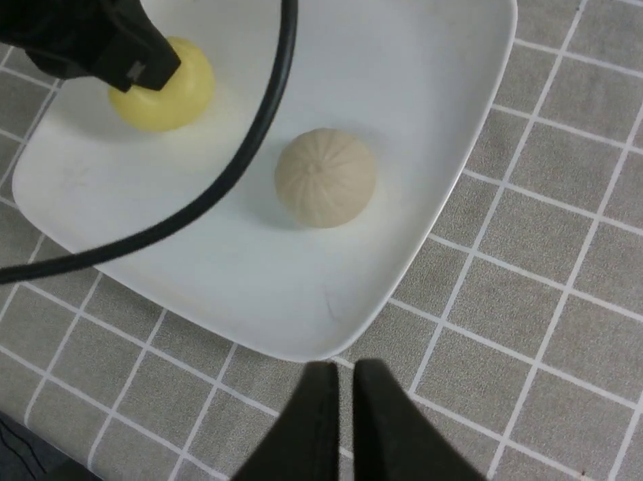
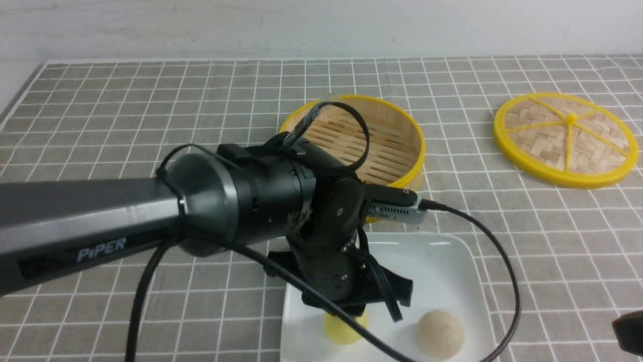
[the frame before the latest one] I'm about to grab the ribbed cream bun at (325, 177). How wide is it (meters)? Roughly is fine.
~0.05 m
